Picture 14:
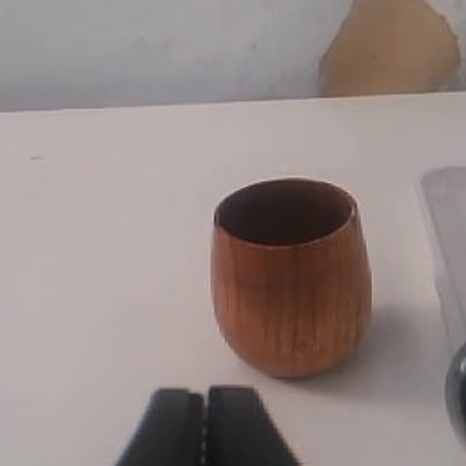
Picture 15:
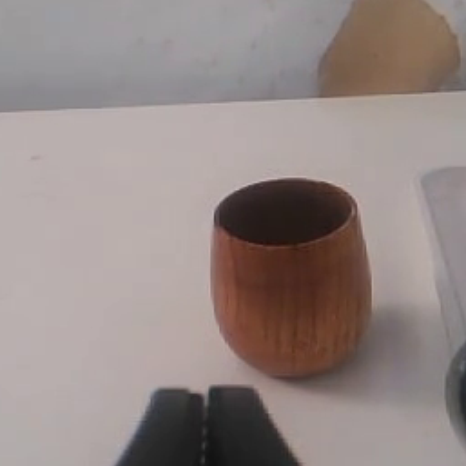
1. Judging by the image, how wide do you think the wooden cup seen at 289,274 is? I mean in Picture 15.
2.8 inches
